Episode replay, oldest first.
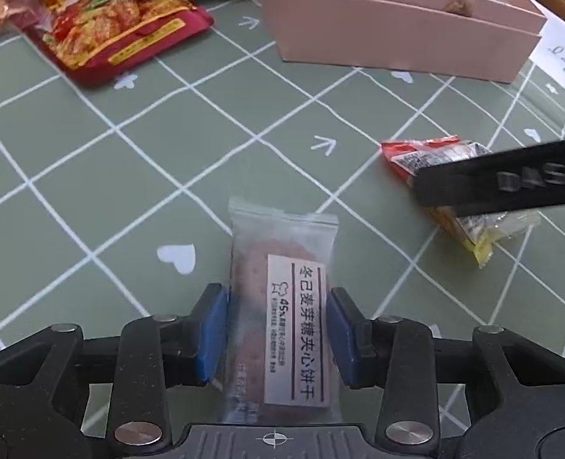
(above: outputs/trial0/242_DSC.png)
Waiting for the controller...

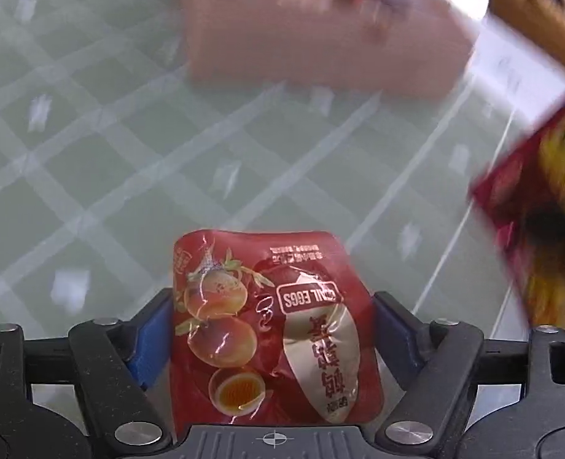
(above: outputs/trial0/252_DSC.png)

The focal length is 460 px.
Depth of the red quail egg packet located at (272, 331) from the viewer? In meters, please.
0.132 m
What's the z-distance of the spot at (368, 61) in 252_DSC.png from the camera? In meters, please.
0.283 m
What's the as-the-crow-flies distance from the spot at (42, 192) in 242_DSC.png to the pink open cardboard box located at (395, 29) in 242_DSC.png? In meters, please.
0.219 m
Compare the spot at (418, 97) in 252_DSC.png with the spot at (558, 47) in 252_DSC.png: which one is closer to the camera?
the spot at (418, 97) in 252_DSC.png
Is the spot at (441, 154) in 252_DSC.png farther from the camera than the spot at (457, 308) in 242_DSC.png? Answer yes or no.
yes
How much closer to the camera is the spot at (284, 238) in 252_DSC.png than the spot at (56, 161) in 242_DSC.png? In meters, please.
0.033 m
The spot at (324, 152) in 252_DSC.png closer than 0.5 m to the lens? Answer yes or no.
yes
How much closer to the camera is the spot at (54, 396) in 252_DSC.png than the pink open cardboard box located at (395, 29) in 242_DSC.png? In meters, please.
0.109 m
